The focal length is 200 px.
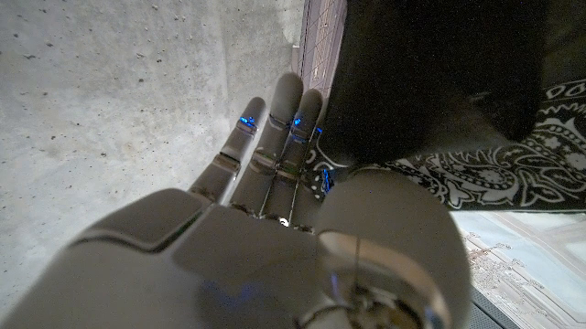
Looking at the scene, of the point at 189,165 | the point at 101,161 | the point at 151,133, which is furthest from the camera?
the point at 189,165

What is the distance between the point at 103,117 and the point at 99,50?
13.1 cm

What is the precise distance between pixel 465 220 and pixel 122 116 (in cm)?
85.7

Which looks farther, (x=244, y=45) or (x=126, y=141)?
(x=244, y=45)

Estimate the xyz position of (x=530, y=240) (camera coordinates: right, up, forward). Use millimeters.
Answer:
(494, -135, 430)

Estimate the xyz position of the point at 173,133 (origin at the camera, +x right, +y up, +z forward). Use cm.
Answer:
(-36.7, 10.4, 60.7)

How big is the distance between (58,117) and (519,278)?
1069 mm

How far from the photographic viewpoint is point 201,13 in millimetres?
474

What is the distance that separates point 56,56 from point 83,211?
14.64 inches

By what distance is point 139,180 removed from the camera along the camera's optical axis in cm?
61.1

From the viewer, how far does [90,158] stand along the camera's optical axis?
47.0cm

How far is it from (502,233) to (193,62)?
2.747 ft

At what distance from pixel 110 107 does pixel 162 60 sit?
0.480 feet

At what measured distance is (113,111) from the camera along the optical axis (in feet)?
1.485

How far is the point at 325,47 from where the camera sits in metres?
0.599

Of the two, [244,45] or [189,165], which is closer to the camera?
[244,45]

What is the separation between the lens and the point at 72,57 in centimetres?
35.5

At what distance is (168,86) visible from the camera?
20.17 inches

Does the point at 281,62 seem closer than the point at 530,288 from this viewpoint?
No

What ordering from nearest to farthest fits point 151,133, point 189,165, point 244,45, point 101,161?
point 101,161 < point 151,133 < point 244,45 < point 189,165

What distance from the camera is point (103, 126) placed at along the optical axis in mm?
453

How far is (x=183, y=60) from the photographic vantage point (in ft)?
1.659

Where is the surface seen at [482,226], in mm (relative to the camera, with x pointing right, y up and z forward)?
(443, -121, 486)
